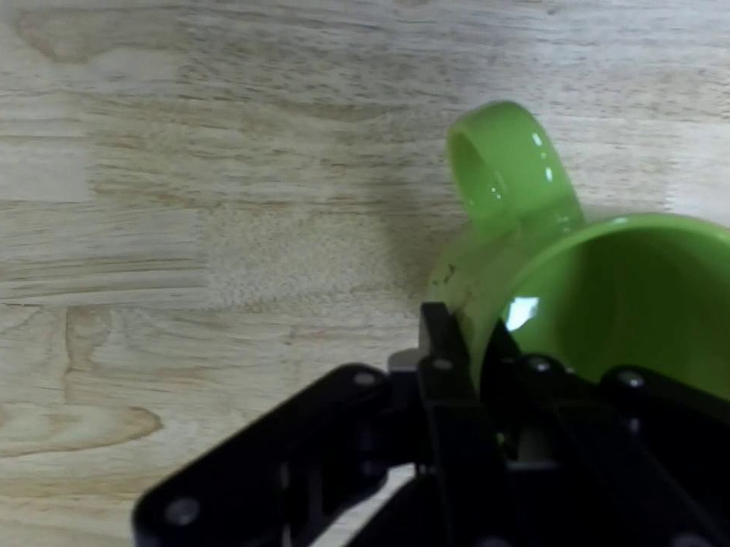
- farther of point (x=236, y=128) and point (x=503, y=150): point (x=236, y=128)
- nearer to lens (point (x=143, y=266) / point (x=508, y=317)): point (x=508, y=317)
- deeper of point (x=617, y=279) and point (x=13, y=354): point (x=13, y=354)
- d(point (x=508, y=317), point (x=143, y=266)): 17.5 centimetres
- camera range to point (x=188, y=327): 27.8 centimetres
